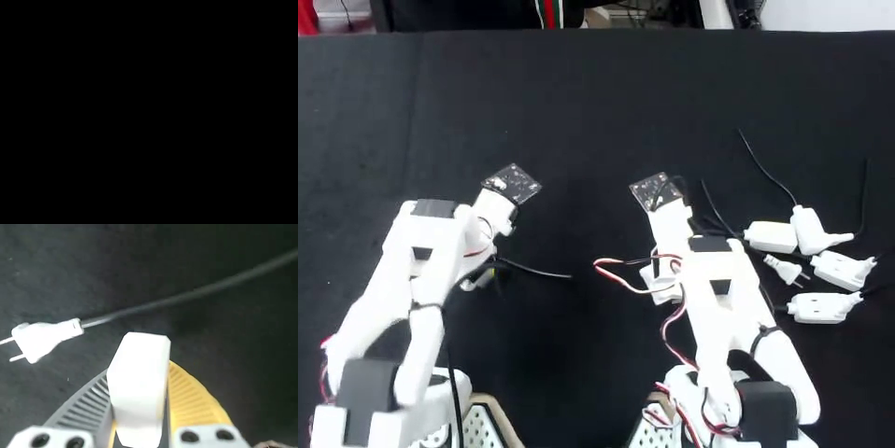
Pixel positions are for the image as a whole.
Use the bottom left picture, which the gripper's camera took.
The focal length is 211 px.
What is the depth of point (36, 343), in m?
0.14
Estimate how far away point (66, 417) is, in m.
0.08
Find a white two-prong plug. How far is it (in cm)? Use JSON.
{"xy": [41, 339], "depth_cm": 13.9}
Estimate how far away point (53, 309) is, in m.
0.14
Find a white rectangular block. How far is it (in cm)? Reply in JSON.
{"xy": [138, 387], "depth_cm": 8.7}
